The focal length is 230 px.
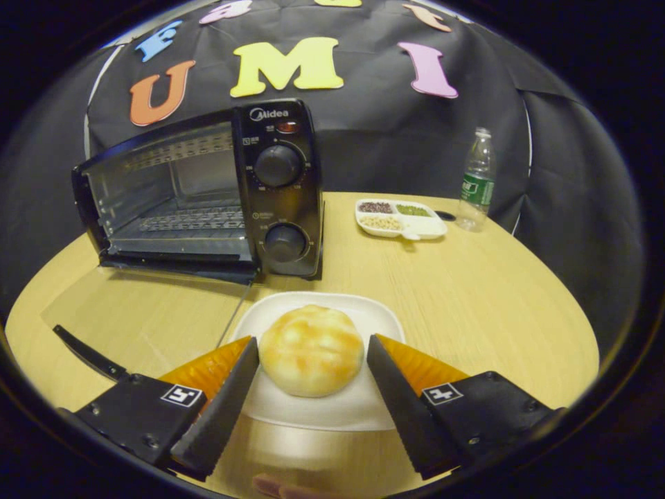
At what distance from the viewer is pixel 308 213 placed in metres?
0.19

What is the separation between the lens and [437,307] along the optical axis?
0.20 metres

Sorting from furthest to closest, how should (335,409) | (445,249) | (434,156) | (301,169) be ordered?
(434,156), (445,249), (301,169), (335,409)

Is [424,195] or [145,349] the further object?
[424,195]

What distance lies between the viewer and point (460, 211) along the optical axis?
0.36 metres

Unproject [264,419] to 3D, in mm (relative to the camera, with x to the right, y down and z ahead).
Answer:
(-41, 126, 98)

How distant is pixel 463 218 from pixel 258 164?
359 mm

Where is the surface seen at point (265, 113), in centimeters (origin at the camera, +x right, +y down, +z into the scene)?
(-4.6, -11.5, 12.9)

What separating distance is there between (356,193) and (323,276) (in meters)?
0.33

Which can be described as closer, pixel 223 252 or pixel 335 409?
pixel 335 409

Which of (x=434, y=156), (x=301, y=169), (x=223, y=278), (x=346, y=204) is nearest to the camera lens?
(x=301, y=169)

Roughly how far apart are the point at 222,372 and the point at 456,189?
0.77 m

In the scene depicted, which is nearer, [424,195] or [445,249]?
[445,249]

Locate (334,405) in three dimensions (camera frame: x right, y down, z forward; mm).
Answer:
(5, 117, 113)

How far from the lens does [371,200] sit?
16.95 inches

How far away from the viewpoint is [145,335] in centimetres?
14.8

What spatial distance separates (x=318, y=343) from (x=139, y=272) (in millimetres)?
301

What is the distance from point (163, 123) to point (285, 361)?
0.85 m

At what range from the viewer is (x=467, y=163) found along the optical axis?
311 mm

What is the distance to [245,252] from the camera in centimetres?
22.7

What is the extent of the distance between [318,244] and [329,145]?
483 millimetres

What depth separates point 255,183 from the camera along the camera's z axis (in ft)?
0.54

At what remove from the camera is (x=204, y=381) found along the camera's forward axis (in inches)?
3.00
